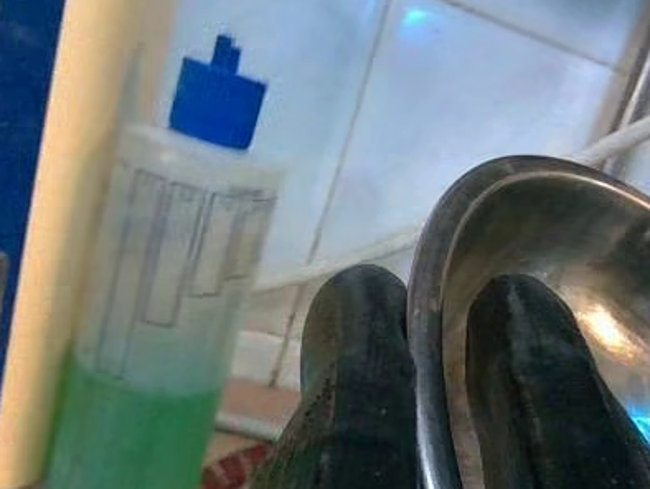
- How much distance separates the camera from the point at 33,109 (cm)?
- 22.0 cm
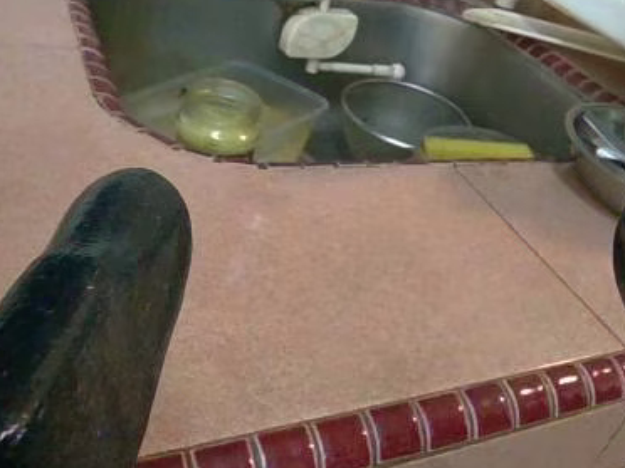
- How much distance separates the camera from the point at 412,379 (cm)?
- 24.4 cm
